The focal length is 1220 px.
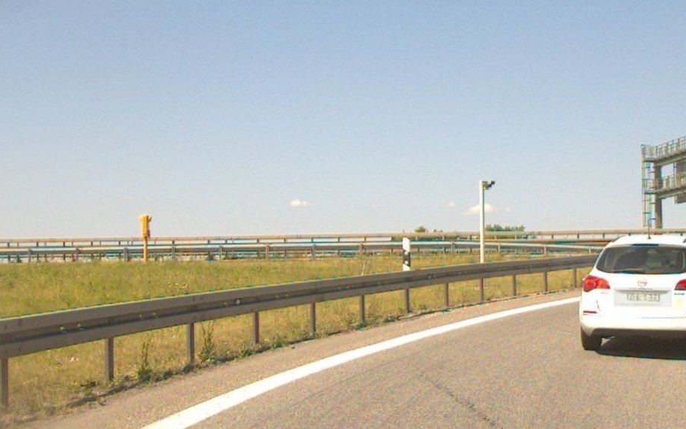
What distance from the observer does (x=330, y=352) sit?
14.8 meters

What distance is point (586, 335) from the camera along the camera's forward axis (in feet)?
49.5

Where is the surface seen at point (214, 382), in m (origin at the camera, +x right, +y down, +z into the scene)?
(-1.24, 1.57, 11.95)

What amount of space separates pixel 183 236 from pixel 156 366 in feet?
159

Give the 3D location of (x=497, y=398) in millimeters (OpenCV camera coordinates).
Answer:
(1431, 1620, 11180)

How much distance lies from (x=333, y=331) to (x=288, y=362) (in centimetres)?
372

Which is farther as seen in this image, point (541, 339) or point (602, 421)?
point (541, 339)

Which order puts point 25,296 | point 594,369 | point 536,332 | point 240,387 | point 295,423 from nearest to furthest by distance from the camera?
point 295,423
point 240,387
point 594,369
point 536,332
point 25,296

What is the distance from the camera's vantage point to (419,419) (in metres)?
9.83

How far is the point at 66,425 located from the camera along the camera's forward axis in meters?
9.34

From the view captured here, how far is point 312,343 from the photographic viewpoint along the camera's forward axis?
15.8m

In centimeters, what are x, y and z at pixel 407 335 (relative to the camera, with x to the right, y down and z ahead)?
(91, 163, 1712)

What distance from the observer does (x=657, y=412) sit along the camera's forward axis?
10490 mm

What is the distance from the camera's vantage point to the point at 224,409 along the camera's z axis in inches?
403

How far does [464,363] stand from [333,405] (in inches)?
150

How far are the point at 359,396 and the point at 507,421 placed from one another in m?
1.64

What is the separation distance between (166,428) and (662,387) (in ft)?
17.4

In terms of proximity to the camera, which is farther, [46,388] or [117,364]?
[117,364]

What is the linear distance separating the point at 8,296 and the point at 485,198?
38.0 ft

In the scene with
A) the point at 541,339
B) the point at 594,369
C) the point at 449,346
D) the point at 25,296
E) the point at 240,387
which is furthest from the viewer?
the point at 25,296

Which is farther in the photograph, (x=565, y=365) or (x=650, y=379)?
(x=565, y=365)

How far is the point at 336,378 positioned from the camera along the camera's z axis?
40.3ft

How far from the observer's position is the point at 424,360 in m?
14.3
